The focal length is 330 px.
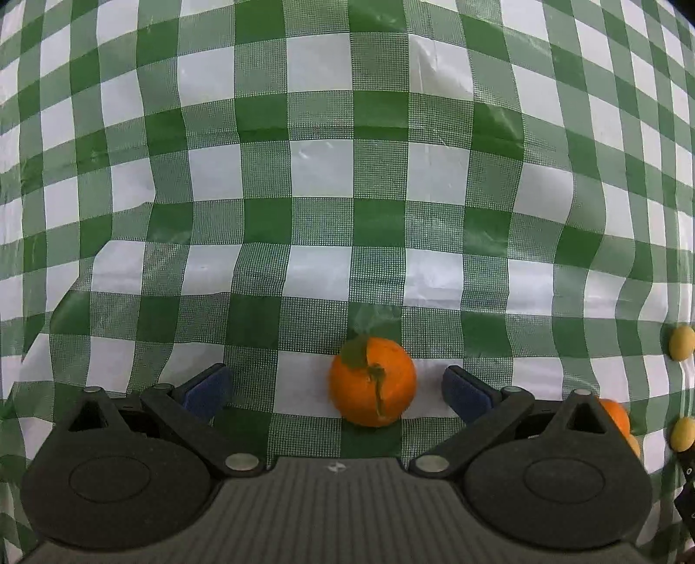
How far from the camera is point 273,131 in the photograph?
0.15 metres

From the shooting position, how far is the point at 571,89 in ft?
0.41

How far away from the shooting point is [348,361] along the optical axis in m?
0.13

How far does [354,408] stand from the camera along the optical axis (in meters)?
0.12

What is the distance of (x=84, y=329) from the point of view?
14.6 centimetres

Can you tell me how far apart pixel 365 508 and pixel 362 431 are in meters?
0.09

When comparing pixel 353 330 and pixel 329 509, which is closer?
pixel 329 509

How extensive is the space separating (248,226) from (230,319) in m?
0.05

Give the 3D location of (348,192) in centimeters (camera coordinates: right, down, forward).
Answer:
(0.5, -5.1, 16.4)

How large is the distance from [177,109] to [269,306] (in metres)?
0.12

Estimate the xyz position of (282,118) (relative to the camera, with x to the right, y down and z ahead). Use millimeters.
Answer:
(-29, -89, 149)

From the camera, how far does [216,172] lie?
0.17 m

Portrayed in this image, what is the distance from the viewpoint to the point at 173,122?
0.15 meters

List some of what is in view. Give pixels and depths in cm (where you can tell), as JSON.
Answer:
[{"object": "green leaf", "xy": [355, 354], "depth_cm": 13.1}, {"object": "orange", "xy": [614, 415]}]

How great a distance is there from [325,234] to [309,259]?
0.02 m

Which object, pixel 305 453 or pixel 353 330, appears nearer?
pixel 305 453

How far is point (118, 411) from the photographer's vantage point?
0.230ft

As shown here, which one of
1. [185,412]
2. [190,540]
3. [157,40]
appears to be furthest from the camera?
[157,40]
